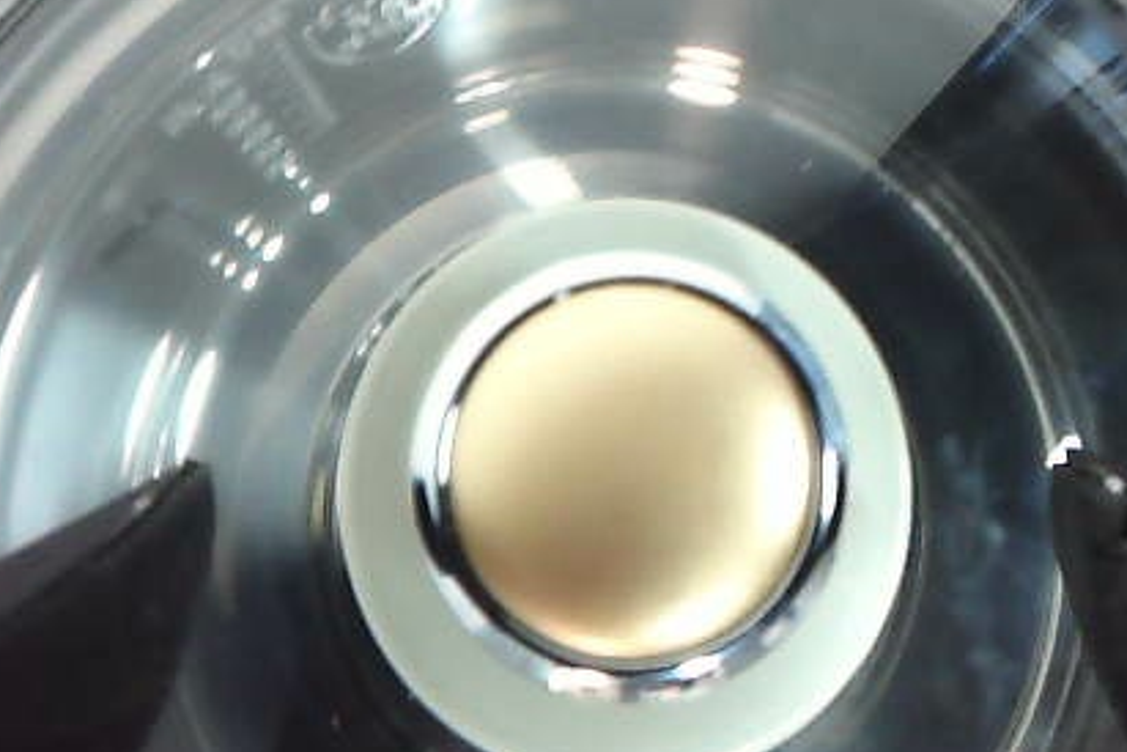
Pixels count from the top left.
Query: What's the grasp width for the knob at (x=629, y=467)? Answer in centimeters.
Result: 4.3 cm
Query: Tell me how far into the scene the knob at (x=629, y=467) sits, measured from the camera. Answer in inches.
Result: 5.5 in
